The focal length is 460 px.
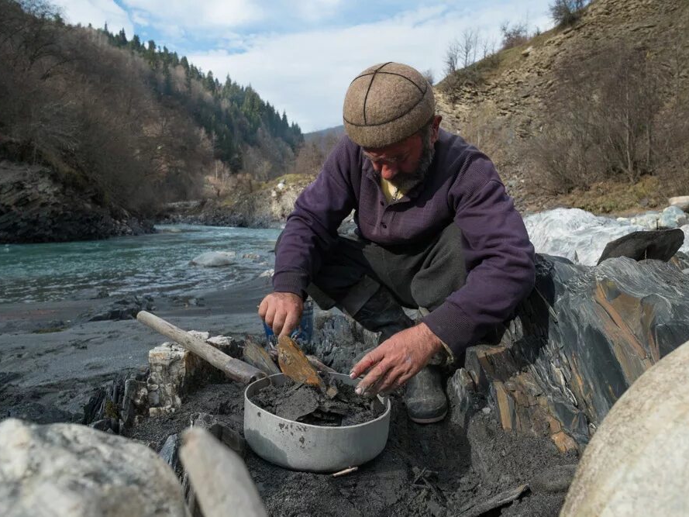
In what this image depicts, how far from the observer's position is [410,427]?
92.9 inches

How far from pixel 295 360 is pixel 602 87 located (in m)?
14.1

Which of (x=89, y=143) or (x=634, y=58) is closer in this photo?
(x=634, y=58)

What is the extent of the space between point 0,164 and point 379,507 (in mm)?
19947

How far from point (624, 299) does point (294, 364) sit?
56.4 inches

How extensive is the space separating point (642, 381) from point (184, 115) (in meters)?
78.4

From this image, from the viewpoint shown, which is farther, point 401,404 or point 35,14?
point 35,14

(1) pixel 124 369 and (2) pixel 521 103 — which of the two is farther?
(2) pixel 521 103

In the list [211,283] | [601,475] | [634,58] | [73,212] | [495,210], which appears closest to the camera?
[601,475]

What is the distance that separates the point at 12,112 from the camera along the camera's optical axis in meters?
18.7

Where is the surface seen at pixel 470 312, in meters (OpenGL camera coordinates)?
(0.54, -0.23, -2.00)

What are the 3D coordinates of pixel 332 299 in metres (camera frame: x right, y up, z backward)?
(-0.07, -0.27, -2.99)

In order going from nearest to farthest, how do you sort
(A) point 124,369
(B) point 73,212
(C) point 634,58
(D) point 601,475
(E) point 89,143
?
(D) point 601,475
(A) point 124,369
(C) point 634,58
(B) point 73,212
(E) point 89,143

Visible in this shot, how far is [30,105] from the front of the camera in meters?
19.3

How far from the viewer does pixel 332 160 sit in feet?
9.09

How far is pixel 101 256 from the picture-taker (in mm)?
12731

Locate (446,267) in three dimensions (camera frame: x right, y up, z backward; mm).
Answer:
(555, -46, -2504)

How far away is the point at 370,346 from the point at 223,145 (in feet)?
245

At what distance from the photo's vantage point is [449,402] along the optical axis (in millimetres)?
2453

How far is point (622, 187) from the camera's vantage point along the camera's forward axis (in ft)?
39.8

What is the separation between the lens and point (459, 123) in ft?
85.1

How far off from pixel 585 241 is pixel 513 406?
400 centimetres

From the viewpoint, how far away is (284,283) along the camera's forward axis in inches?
95.0
